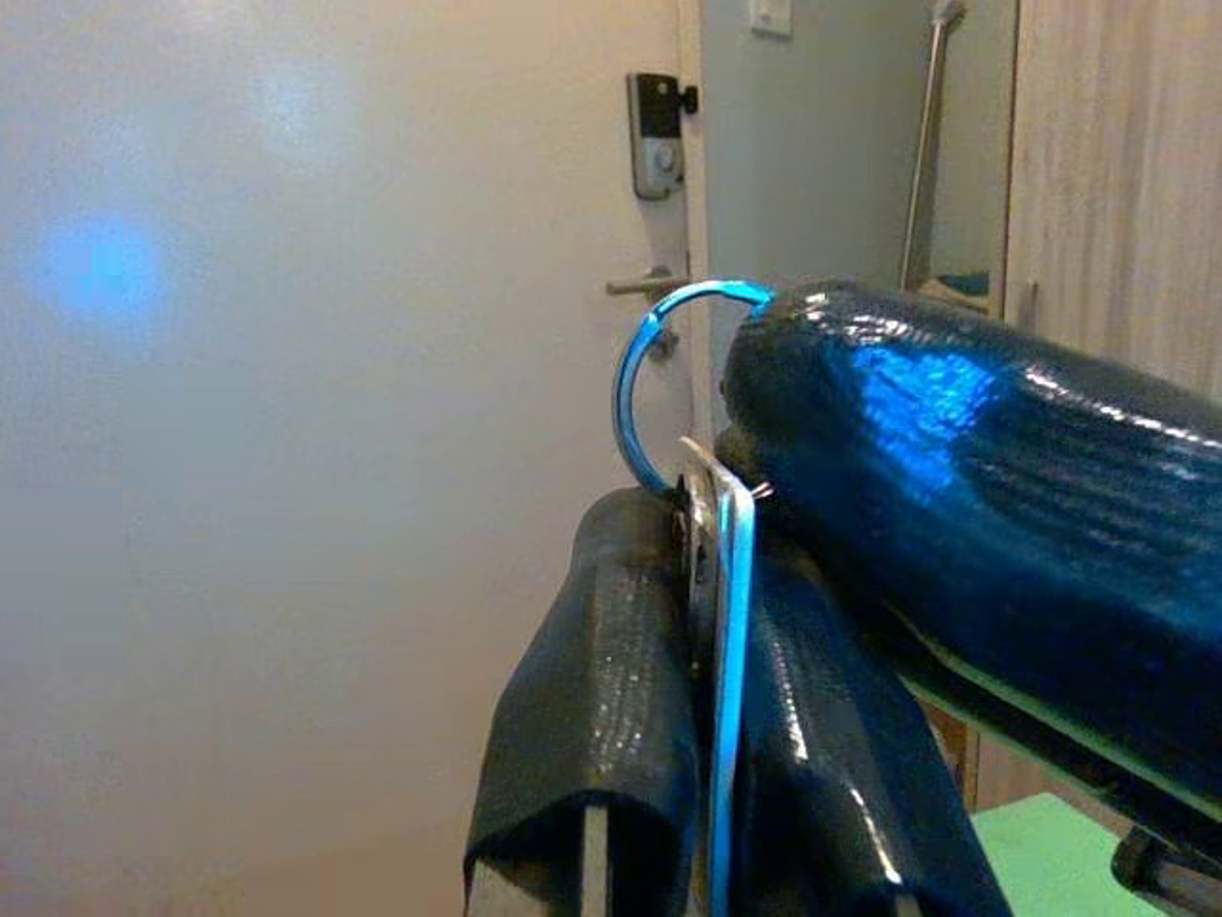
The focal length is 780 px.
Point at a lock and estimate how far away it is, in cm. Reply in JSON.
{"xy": [653, 134], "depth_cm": 90.2}
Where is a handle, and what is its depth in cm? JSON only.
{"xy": [646, 287], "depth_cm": 92.3}
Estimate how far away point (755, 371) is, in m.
0.078
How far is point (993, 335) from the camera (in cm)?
6.9
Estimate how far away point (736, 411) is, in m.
0.081
